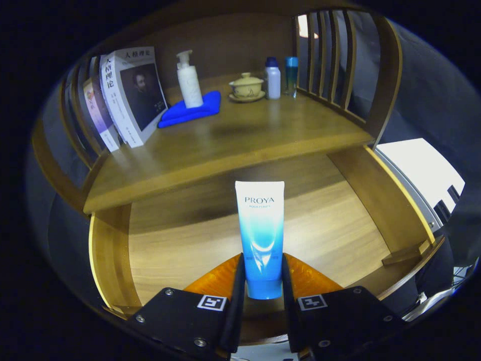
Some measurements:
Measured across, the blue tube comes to 3.2 centimeters.
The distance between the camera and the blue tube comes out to 11.7 centimeters.
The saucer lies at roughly 32.3 centimeters from the camera.
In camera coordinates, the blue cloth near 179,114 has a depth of 28.3 centimeters.
